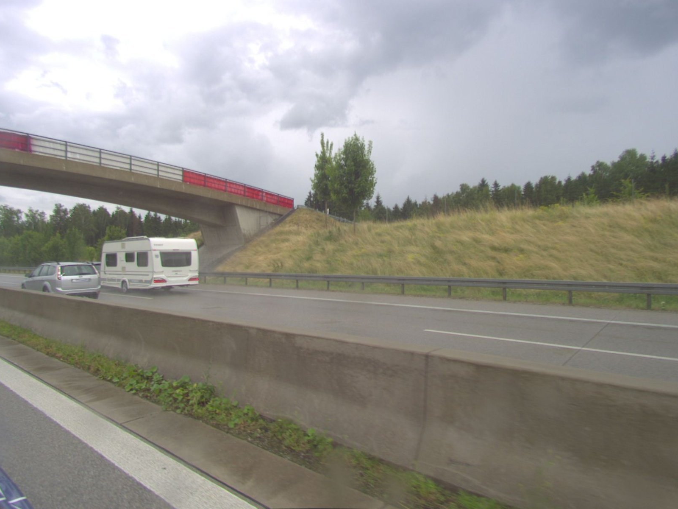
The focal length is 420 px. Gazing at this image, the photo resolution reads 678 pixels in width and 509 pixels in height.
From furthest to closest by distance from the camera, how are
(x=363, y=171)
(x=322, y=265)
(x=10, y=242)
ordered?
(x=10, y=242)
(x=363, y=171)
(x=322, y=265)

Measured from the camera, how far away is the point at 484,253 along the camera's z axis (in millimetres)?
20892

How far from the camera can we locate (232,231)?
36.2 meters

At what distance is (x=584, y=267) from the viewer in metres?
17.6

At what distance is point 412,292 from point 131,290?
486 inches

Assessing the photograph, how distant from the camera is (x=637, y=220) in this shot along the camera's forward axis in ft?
62.8

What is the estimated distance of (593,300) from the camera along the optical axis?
1589 centimetres

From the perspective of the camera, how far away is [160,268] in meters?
16.9

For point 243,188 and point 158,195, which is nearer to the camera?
point 158,195

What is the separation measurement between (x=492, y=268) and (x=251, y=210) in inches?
897

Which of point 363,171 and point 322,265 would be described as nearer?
point 322,265

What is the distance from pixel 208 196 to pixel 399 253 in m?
16.8

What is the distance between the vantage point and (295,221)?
36.5 metres

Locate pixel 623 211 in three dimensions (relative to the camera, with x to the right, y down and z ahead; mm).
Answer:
(13038, -1924, 20085)

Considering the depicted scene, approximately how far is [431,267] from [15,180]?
24.9 m

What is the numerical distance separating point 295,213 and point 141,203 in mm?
13523

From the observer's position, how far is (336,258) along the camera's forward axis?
1049 inches

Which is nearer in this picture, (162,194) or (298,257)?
(298,257)

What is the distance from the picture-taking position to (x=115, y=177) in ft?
89.0

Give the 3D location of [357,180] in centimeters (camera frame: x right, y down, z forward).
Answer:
(125, -489, 2892)

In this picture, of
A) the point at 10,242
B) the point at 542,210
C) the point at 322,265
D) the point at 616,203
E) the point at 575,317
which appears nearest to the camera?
the point at 575,317

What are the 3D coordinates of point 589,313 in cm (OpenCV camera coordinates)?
(672, 154, 1174)

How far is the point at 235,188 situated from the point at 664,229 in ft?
92.8
